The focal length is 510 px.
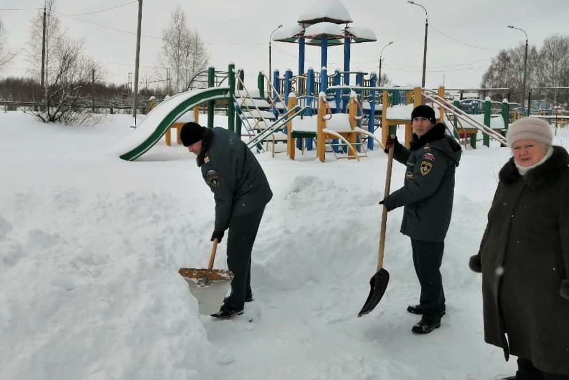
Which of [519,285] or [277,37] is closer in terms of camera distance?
[519,285]

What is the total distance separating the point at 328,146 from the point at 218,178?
36.4ft

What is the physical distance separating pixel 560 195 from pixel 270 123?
37.1 feet

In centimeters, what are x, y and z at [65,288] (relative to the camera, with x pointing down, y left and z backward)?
(60, 133, -303)

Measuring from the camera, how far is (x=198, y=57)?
112 feet

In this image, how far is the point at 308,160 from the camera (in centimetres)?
1135

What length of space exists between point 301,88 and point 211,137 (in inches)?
501

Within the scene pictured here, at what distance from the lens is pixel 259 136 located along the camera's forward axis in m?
11.5

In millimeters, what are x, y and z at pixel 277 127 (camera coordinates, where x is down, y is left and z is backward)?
(-1426, 154, -11521)

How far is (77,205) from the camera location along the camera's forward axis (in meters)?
4.75

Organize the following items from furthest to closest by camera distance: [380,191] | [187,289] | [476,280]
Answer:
1. [380,191]
2. [476,280]
3. [187,289]

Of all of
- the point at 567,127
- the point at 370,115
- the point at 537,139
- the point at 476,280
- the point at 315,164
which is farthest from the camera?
the point at 567,127

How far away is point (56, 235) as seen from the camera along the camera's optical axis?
140 inches

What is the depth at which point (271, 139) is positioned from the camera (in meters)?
13.1

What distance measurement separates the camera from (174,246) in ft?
14.9

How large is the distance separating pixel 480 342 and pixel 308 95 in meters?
10.00

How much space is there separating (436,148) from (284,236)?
1.92m

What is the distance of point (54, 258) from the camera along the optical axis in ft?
10.7

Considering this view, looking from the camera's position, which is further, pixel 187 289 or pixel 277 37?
pixel 277 37

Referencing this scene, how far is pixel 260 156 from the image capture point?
11.2m

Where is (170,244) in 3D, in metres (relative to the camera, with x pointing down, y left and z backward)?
(0.49, 1.02, -4.51)

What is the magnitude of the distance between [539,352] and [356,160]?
29.3 ft

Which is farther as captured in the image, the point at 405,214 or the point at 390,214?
the point at 390,214
